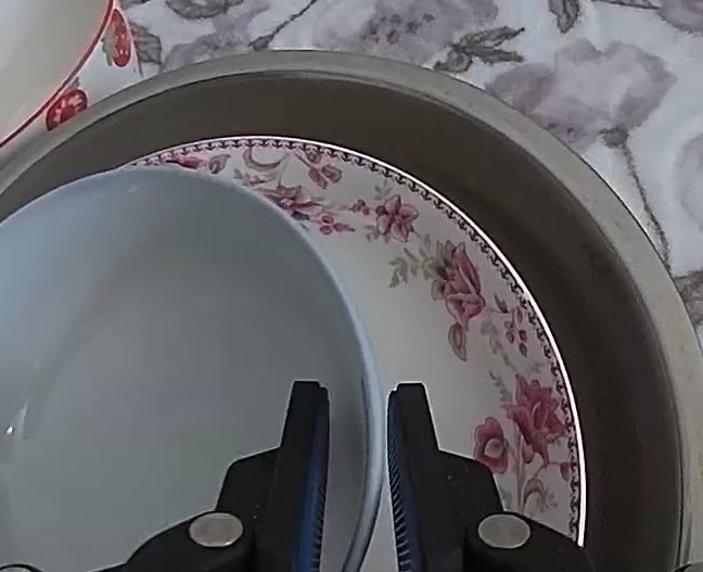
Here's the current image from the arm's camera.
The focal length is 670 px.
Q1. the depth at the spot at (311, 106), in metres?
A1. 0.174 metres.

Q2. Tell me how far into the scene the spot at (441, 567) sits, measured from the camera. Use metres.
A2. 0.078 metres.

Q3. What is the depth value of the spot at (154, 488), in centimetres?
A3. 14.0 centimetres.

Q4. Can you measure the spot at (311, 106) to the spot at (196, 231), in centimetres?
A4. 5.7 centimetres.

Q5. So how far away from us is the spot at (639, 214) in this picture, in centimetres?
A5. 19.4 centimetres.

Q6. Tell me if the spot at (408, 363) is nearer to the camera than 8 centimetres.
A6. Nope.

